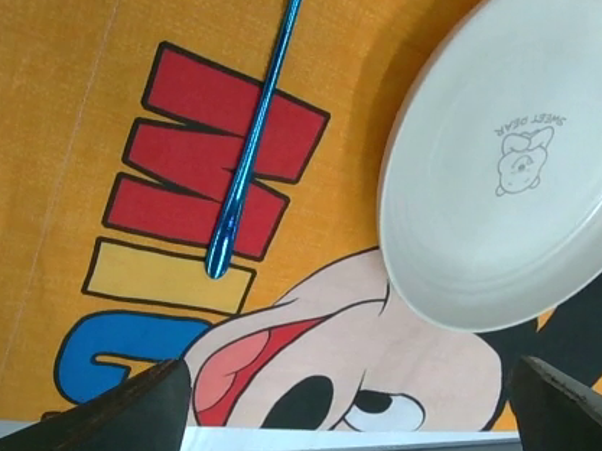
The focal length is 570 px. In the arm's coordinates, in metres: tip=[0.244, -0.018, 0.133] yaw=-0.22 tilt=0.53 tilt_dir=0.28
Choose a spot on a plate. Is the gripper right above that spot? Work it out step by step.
Plate: at (542, 136)
Going straight down, the gripper lands at: (220, 192)
Error right in the picture ≈ 0.171 m
Error up in the picture ≈ -0.003 m
Picture right, in the arm's axes = (cos(yaw), sin(yaw)) = (cos(-0.22), sin(-0.22)) = (0.976, -0.218)
Picture up, in the arm's axes = (-sin(yaw), cos(yaw)) = (0.218, 0.976)
Move = error right * picture right + error up * picture up = 0.171 * (0.976, -0.218) + (-0.003) * (0.218, 0.976) = (0.166, -0.040) m
Target = tip + move = (0.244, -0.018) + (0.166, -0.040) = (0.410, -0.058) m
Distance to move = sqrt(0.166^2 + (-0.040)^2) = 0.171 m
Lined up (within 0.02 m)? 0.171 >= 0.02, so no
